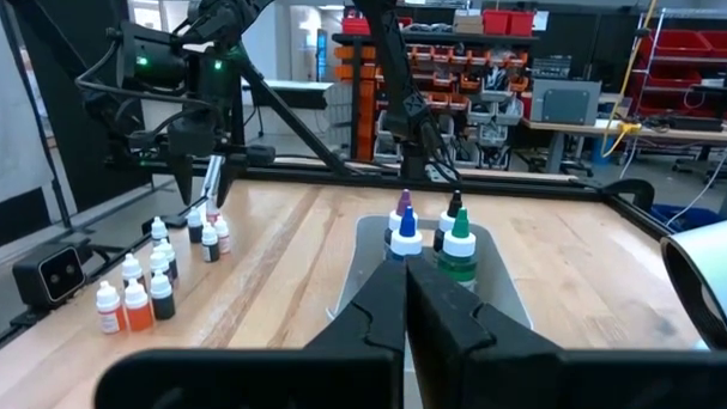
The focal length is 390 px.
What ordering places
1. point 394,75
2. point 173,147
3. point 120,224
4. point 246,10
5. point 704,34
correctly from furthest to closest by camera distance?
point 704,34, point 120,224, point 394,75, point 246,10, point 173,147

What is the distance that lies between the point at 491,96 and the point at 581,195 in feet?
5.031

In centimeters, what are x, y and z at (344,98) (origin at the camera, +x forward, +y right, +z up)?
(265.8, -13.0, 72.2)

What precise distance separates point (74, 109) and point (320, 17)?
2774 millimetres

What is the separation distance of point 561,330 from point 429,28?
217.5 centimetres

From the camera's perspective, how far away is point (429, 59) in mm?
2187

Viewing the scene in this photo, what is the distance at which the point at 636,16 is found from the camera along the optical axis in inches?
141.41

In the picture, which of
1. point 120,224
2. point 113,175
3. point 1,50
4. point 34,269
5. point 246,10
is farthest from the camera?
point 113,175

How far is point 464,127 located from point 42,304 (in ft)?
7.245

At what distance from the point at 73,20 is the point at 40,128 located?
2.207 feet

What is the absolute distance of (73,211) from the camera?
2.367 meters

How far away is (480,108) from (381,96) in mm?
618

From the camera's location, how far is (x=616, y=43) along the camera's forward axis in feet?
11.969

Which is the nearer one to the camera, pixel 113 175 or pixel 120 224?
pixel 120 224

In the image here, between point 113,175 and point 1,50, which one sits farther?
point 113,175

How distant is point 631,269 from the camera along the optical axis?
0.495 metres

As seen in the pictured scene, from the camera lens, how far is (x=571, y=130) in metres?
2.125

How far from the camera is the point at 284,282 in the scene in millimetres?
440

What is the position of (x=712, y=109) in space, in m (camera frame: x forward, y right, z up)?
(3.445, 3.114, 0.852)

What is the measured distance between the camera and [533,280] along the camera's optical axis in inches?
18.17

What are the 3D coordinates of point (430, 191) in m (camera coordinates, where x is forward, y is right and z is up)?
(0.754, 0.130, 0.024)

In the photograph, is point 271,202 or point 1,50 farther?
point 1,50

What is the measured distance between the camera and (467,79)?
218.7cm
